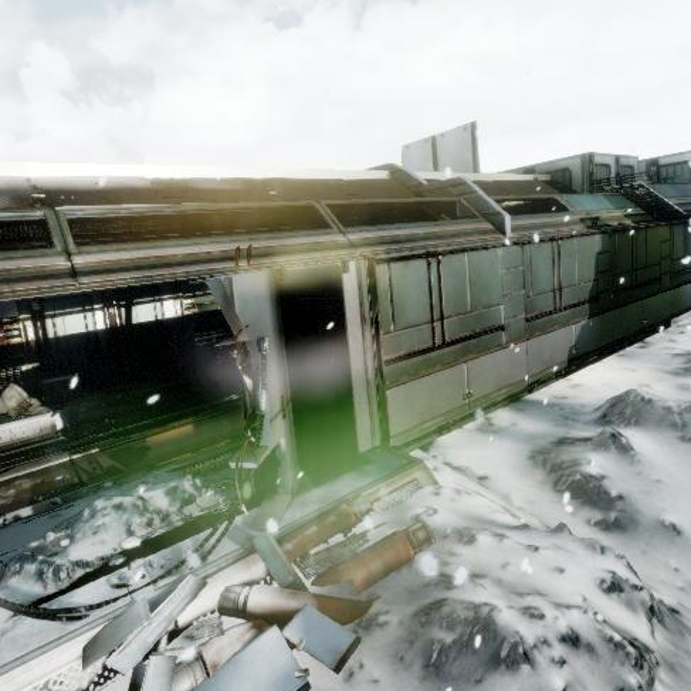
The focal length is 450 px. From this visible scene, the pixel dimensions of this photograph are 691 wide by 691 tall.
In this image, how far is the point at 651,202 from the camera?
13.0 meters

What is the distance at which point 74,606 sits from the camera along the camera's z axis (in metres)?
3.98

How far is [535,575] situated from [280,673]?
2.21 m

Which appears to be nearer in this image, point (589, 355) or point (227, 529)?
point (227, 529)

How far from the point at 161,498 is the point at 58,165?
16.2 feet

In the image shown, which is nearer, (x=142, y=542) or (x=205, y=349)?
(x=142, y=542)

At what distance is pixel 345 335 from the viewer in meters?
6.12

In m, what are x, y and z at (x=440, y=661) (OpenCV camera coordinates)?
(0.65, 2.23, 3.50)

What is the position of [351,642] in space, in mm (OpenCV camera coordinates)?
(20, 2209, 3629)

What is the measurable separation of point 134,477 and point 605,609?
248 inches

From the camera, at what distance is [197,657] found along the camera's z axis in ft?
11.4

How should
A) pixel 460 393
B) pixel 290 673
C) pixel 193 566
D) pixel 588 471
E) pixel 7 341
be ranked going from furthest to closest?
pixel 7 341
pixel 460 393
pixel 588 471
pixel 193 566
pixel 290 673

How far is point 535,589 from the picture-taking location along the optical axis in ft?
12.9

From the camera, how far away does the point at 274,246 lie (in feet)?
18.7

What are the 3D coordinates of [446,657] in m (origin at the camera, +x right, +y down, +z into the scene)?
(0.69, 2.20, 3.50)

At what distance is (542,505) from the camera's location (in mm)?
5946

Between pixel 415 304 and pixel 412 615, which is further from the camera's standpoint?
pixel 415 304

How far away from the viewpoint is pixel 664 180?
16.7 metres

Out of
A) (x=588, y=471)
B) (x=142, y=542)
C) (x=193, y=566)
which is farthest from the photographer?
(x=588, y=471)

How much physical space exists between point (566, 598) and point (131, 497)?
173 inches

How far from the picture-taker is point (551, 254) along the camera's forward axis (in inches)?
354

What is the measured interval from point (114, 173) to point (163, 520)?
513cm

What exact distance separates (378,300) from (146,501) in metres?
3.80
